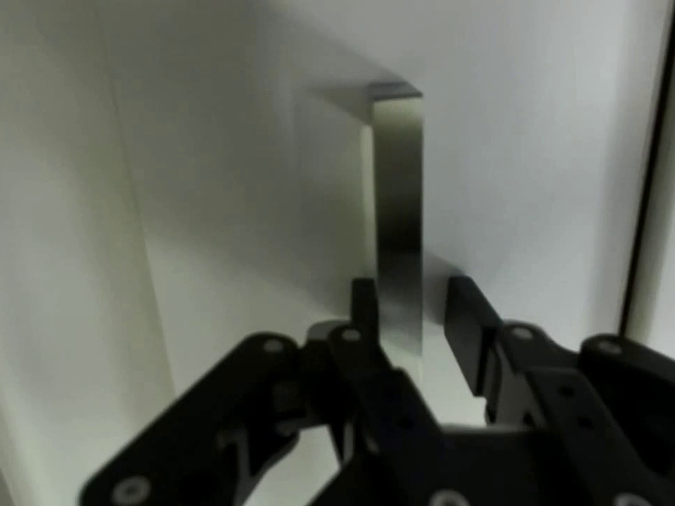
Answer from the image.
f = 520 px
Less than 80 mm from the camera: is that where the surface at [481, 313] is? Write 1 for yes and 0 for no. 0
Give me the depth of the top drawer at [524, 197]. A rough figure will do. 159 mm
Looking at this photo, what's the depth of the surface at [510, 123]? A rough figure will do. 151 mm
